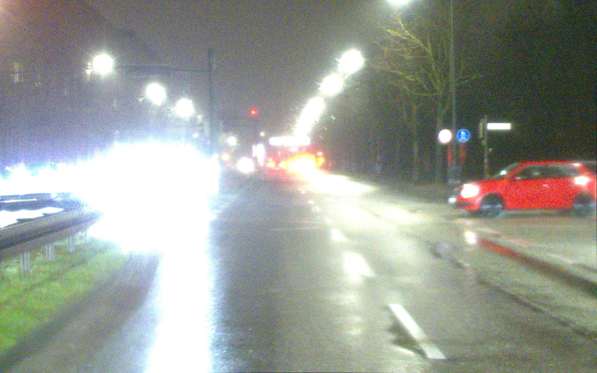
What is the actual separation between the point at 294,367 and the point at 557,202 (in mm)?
20627

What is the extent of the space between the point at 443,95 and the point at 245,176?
14624 mm

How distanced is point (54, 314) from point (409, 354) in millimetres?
3258

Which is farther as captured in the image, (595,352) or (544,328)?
(544,328)

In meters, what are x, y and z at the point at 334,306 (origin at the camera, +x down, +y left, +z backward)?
(1.34, -0.41, -11.59)

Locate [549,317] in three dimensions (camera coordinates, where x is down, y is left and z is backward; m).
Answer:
(1.34, -2.54, -10.69)

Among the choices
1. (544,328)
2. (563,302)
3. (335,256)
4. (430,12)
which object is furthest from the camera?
(430,12)

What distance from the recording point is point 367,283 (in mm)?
13636

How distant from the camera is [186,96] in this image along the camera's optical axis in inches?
1649

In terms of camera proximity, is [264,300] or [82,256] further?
[82,256]

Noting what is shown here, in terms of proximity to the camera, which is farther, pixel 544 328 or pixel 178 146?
pixel 178 146

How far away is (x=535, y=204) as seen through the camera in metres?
27.7

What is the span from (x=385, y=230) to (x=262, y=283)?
31.7 feet

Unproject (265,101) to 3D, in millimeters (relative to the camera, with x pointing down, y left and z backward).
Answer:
(-3188, 1248, -42278)

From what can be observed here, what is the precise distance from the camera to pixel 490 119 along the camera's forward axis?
52.5 m

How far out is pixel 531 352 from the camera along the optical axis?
8.87m

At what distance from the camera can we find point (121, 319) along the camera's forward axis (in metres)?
10.7

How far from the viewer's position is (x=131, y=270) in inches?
554

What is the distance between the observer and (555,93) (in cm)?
7525

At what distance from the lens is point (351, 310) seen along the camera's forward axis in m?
11.0

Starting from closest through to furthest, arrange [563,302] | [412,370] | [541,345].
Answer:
[412,370] < [541,345] < [563,302]

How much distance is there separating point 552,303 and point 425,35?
1827 inches

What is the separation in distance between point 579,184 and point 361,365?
67.7ft
